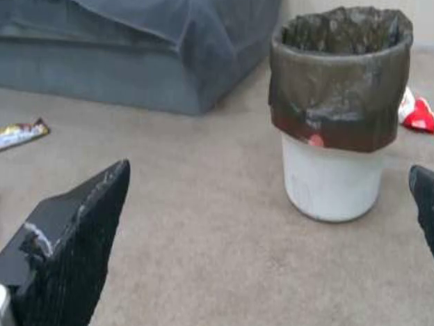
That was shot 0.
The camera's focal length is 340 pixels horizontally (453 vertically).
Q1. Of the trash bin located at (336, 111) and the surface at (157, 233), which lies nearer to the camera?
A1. trash bin located at (336, 111)

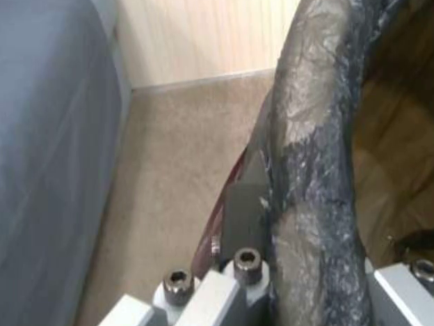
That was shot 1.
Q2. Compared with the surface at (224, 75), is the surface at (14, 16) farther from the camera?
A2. No.

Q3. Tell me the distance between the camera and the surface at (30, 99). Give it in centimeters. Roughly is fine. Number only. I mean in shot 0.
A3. 142

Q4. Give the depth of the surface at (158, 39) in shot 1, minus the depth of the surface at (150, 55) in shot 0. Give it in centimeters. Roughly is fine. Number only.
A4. -25

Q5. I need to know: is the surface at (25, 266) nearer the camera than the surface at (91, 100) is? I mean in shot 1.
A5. Yes.

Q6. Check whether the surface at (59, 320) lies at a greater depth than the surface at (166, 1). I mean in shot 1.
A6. No.

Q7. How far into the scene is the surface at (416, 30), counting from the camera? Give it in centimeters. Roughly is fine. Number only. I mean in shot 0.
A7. 141

